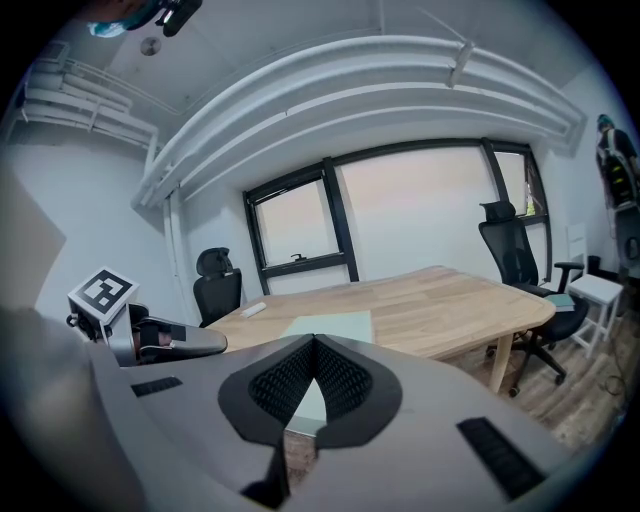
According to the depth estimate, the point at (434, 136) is 920 millimeters from the camera.
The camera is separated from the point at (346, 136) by 934 millimeters.
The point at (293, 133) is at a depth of 982 millimeters.
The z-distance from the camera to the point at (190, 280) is 1283 millimeters.
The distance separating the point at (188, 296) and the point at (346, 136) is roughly 2001 millimeters.
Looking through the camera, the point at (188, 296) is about 1217 millimeters away.
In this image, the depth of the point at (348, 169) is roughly 1206 millimeters.
